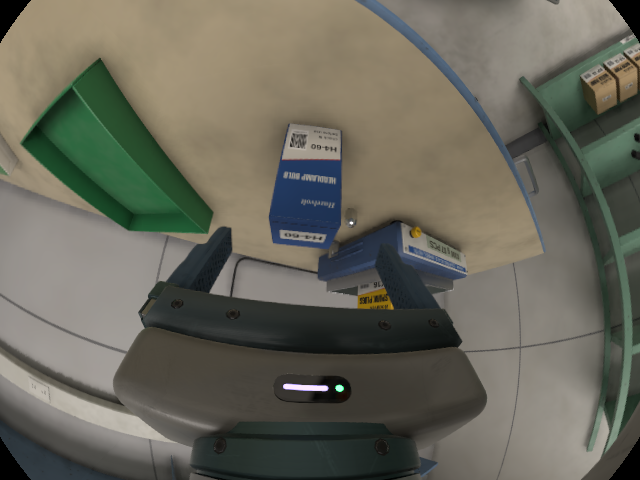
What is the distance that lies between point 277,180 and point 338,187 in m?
0.055

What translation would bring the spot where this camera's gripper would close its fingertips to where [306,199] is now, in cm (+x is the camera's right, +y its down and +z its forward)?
(-0.1, -4.0, 2.6)

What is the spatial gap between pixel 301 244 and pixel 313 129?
0.124 metres

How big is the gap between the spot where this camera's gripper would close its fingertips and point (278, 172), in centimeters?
8.0

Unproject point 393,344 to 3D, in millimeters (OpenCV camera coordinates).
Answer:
(23, 33, 64)

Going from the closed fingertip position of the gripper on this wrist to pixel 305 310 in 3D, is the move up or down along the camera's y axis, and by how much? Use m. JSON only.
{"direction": "down", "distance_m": 0.018}

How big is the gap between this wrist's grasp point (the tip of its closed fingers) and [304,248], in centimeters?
43.6

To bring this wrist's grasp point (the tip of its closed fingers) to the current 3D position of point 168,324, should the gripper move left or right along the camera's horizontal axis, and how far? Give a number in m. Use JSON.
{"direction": "left", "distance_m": 0.036}

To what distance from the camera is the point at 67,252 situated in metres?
0.380

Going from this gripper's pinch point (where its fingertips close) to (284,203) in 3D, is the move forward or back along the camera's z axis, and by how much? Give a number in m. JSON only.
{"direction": "forward", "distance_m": 0.022}

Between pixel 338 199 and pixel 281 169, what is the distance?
5.9 centimetres

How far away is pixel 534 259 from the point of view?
0.826m

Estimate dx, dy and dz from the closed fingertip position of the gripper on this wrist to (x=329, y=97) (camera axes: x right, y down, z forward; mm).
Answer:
(20, -145, 28)

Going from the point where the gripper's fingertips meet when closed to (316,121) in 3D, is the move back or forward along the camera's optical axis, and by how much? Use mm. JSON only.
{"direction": "forward", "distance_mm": 58}

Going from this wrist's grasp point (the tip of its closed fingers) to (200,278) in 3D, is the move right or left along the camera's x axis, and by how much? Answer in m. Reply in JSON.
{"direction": "left", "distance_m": 0.051}

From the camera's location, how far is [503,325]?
895mm

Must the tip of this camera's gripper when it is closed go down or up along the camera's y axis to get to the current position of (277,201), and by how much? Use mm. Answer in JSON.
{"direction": "up", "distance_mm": 37}

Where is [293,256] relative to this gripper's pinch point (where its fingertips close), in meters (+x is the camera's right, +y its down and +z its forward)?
(-0.068, 0.044, 0.506)

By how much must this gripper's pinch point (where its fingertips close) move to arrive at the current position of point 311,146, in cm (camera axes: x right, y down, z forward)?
(0.2, -9.9, 5.0)

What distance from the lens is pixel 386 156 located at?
26.4 centimetres
